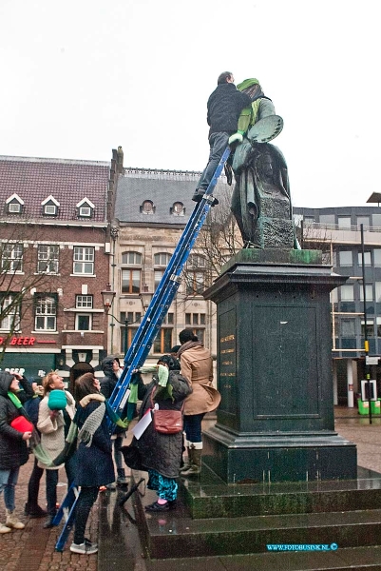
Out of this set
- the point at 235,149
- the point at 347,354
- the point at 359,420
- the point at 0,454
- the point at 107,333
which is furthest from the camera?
the point at 347,354

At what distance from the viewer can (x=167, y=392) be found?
6371 mm

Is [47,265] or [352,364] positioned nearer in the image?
[47,265]

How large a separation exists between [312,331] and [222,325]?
1.40 meters

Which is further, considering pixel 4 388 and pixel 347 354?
pixel 347 354

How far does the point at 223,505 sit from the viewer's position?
5.95 meters

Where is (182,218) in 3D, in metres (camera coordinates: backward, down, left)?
(-39.06, -4.48, 0.51)

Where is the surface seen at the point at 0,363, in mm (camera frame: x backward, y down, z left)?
(-31875, 4222, 10360)

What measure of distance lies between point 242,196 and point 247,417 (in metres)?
3.08

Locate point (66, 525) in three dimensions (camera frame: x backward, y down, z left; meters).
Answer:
(-6.43, 2.64, 1.36)

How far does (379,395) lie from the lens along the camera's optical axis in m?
42.8

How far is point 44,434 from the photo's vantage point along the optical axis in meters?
7.57

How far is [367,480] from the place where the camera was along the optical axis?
21.9 feet

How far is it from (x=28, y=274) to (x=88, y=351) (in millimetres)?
6155

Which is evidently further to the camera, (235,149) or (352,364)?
(352,364)

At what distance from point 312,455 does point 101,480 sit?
2.45 metres

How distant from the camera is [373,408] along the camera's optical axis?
32531mm

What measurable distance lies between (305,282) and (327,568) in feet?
11.1

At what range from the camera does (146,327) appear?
8.96 meters

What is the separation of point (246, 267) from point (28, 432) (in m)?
3.35

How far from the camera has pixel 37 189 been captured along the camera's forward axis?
127 feet

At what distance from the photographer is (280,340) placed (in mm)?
7230

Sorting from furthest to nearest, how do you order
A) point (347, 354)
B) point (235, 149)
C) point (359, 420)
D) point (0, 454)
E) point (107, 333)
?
point (347, 354), point (107, 333), point (359, 420), point (235, 149), point (0, 454)
